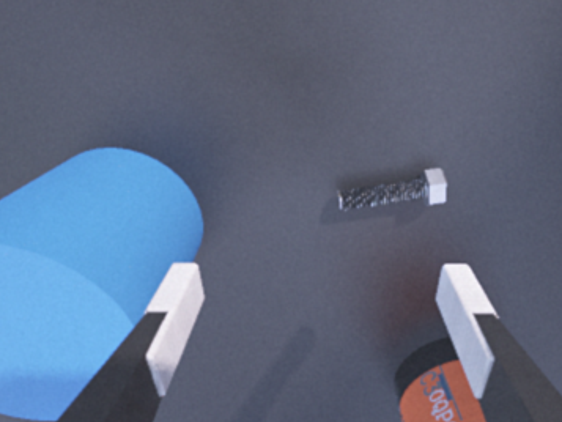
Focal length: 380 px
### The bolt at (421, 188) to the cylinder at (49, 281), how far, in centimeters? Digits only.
12

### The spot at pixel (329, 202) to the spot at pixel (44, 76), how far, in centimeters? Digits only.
11

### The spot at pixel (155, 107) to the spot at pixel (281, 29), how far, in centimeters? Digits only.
5

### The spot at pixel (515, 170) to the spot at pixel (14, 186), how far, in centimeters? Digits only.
19

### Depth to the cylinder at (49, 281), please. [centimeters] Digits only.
9

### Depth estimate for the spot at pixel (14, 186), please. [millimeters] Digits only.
155

